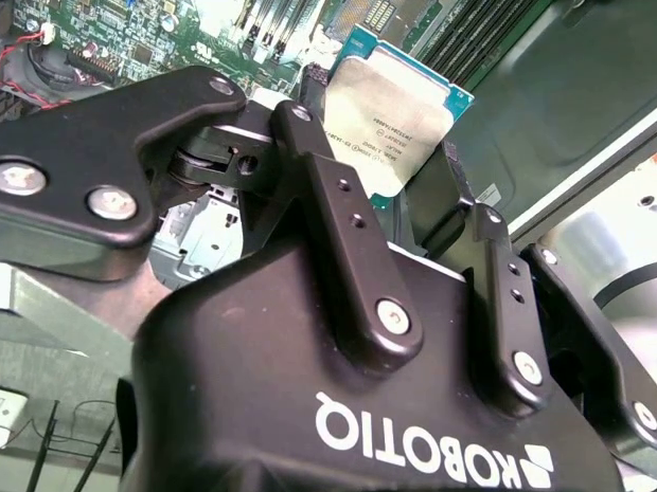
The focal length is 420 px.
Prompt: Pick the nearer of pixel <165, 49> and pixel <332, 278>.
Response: pixel <332, 278>

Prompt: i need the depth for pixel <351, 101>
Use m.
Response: 0.125 metres

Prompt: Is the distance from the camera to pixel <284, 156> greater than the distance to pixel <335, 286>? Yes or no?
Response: yes

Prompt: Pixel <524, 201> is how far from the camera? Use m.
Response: 0.221 metres

